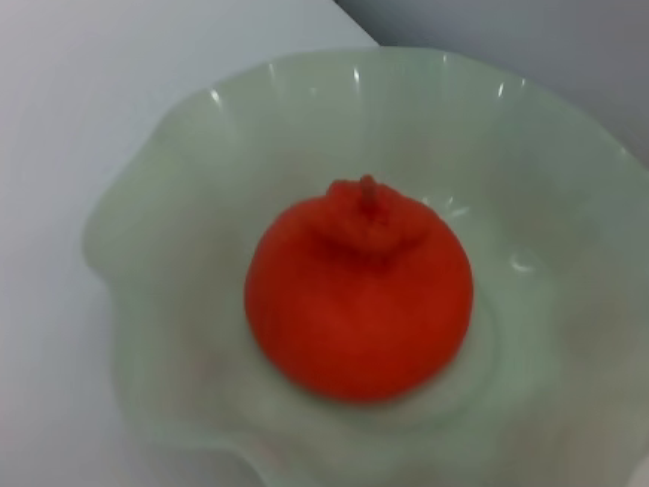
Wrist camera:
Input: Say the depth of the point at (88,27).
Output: About 18.3in.
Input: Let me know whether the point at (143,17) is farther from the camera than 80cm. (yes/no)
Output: No.
